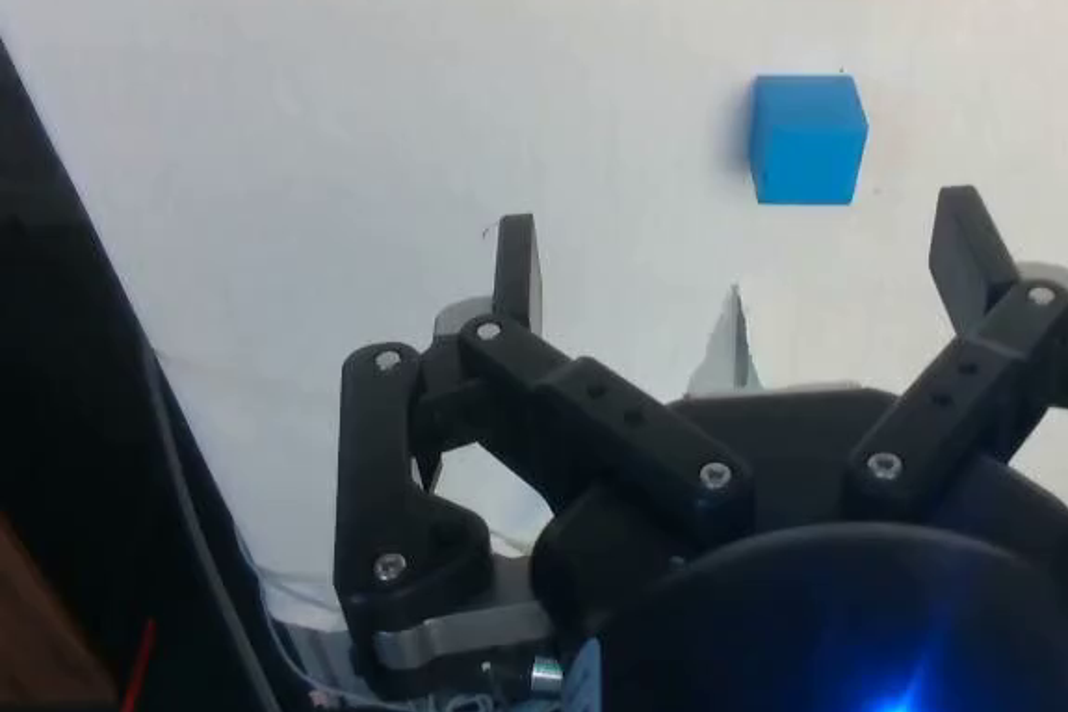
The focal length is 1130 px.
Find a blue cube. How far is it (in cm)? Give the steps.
Pixel: (808, 136)
Opposite edges: (807, 75), (807, 205)
Apparent size = 205 - 75 = 130 px
Real size ≈ 6.8 cm
Depth = focal length × real size / apparent size = 1130 × 6.8 / 130 = 59.1 cm
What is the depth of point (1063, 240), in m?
0.675
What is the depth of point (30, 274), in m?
1.214
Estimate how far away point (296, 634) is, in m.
0.993
